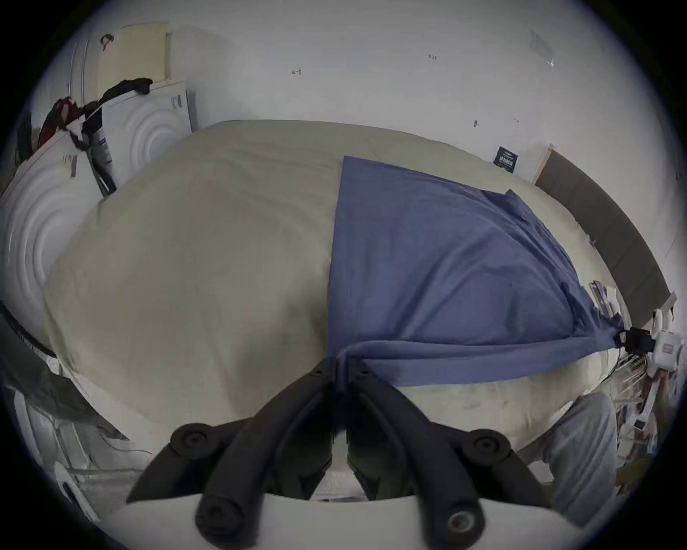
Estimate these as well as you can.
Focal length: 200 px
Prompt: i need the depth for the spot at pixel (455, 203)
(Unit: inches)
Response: ~11.5 in

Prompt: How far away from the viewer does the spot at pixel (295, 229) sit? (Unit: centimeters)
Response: ~24.6 cm

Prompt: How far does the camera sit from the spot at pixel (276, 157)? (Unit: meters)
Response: ~0.392 m

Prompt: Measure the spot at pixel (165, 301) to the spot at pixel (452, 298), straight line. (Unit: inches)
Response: ~11.8 in

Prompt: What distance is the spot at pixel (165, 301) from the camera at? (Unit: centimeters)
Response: ~16.2 cm

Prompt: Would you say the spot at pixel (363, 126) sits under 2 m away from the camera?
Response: yes

